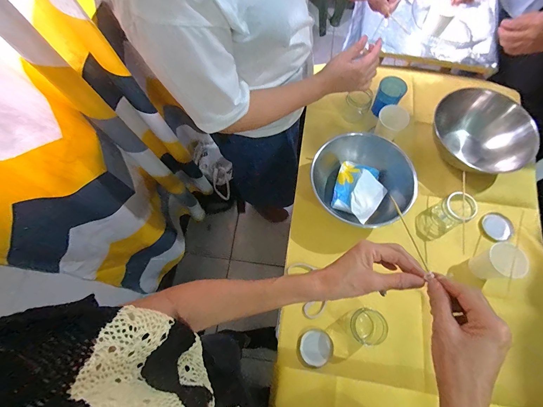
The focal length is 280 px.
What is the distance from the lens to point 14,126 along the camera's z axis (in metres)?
0.424

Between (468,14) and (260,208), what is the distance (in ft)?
3.461

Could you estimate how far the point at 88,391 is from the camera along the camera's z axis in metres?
0.210

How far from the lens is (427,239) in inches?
26.40

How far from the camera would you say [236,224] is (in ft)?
4.584

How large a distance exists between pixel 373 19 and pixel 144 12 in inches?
31.50

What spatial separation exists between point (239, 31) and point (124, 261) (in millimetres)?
681

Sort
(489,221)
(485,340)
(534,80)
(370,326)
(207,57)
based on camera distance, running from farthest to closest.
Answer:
(534,80), (489,221), (370,326), (207,57), (485,340)

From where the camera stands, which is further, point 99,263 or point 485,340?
point 99,263

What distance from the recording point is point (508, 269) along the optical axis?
0.564 meters

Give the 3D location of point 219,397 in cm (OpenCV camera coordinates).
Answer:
(-7.1, 26.5, 38.4)

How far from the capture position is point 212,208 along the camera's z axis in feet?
4.413

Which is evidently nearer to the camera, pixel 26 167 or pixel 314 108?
pixel 26 167

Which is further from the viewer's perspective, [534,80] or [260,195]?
[260,195]

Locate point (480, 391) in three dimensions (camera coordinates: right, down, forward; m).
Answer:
(0.182, 0.163, 0.245)

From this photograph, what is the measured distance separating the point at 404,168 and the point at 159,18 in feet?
1.819

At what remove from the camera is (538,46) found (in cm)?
64.0

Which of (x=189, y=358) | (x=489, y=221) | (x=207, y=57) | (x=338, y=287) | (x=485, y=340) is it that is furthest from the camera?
(x=489, y=221)

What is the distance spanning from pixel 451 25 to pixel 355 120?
0.469 metres

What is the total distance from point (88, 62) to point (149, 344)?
62.5cm

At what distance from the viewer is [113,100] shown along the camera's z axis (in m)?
0.719

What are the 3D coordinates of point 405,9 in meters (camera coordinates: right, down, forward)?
(0.410, -0.596, 0.861)

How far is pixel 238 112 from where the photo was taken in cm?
52.4
